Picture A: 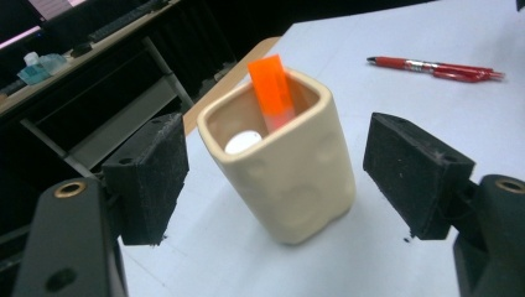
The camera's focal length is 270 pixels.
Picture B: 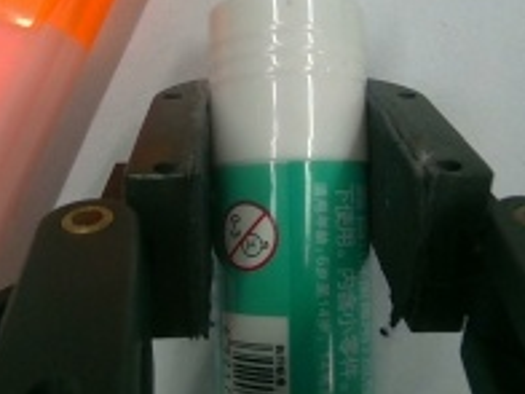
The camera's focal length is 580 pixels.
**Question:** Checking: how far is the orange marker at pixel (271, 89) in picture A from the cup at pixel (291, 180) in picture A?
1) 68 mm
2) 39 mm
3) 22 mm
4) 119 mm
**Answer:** 1

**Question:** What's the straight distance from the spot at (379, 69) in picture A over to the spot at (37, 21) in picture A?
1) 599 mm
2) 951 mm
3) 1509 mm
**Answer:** 3

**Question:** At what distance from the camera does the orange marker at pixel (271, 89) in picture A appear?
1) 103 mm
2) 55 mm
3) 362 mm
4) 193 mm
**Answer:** 4

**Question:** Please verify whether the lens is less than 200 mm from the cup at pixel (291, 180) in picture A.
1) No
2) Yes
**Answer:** 2

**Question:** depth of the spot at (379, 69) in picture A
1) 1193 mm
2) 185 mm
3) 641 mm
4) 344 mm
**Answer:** 4

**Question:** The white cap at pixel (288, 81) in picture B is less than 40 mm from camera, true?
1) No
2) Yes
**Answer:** 1

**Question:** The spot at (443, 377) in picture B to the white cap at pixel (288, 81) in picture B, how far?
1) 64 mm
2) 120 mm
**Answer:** 1

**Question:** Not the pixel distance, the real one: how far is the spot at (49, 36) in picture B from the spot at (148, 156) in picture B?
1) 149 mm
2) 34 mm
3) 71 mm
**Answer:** 2

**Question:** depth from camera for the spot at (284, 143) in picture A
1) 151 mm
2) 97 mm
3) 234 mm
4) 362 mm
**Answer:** 1

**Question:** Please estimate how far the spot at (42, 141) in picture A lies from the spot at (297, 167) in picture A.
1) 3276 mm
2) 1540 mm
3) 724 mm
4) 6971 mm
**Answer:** 2

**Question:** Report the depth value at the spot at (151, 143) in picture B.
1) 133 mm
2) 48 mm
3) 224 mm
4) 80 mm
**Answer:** 4

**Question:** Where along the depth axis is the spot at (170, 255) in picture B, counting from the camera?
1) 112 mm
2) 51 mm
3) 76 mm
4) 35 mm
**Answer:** 3

